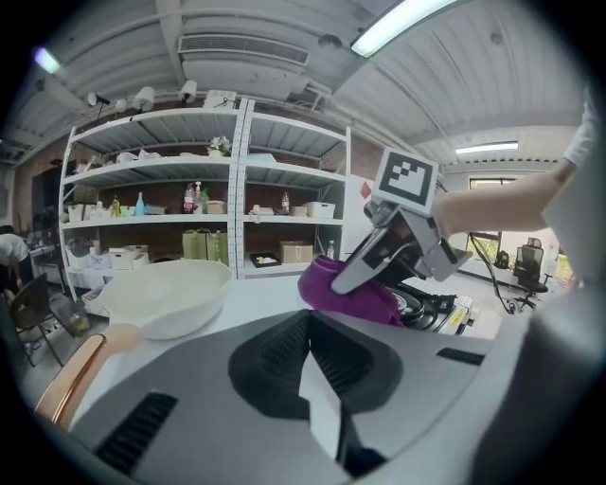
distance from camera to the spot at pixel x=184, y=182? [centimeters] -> Close to 123.4 centimeters.
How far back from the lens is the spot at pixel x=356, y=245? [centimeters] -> Roughly 155.8 centimeters.
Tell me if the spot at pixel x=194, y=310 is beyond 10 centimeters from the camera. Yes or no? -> Yes
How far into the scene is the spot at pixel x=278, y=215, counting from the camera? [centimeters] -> The depth is 120.4 centimeters.
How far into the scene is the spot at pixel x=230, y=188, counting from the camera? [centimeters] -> Maybe 92.9 centimeters.
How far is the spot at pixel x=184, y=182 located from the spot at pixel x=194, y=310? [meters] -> Somewhere around 1.748 meters.
